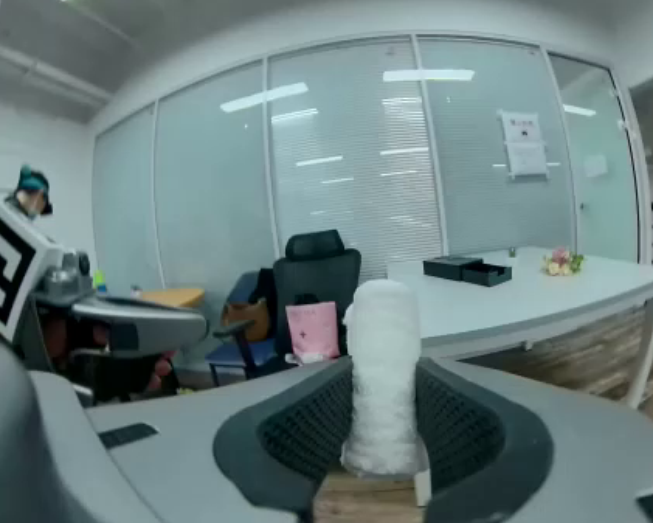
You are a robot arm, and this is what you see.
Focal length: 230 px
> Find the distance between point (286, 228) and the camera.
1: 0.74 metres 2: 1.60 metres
2
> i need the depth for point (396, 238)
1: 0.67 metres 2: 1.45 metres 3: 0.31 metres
2
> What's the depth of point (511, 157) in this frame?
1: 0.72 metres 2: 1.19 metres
2
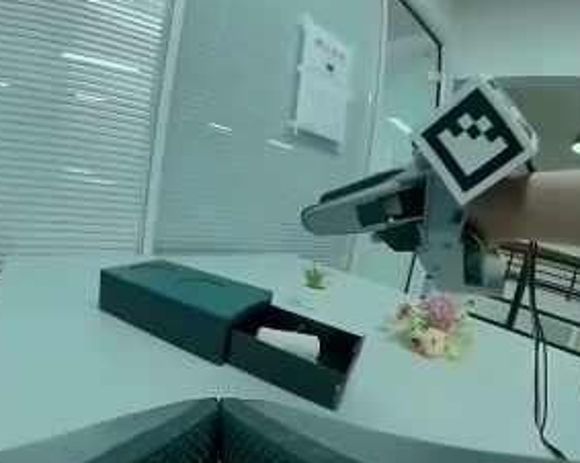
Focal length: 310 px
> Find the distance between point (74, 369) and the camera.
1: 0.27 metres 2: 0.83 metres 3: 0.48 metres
1
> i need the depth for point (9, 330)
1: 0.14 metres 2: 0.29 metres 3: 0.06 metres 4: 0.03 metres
2
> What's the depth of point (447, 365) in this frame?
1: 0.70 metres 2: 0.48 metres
2
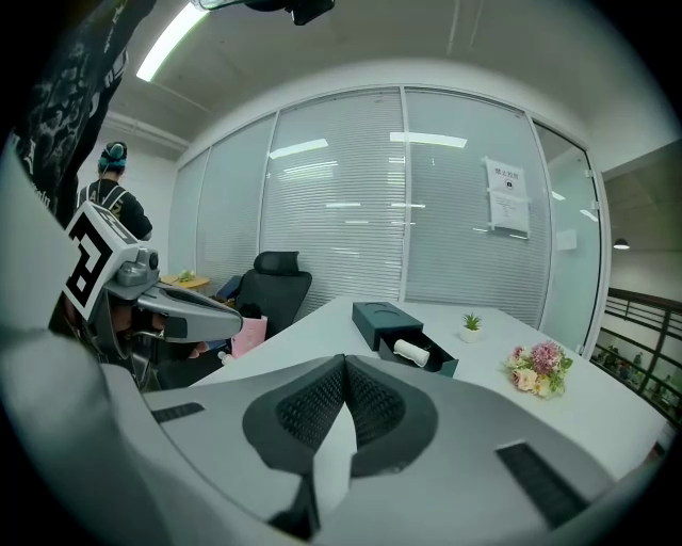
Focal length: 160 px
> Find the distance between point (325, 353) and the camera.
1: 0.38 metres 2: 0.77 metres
1
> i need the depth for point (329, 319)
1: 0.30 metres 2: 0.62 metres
2
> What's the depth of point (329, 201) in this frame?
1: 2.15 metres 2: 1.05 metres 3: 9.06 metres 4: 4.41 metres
2
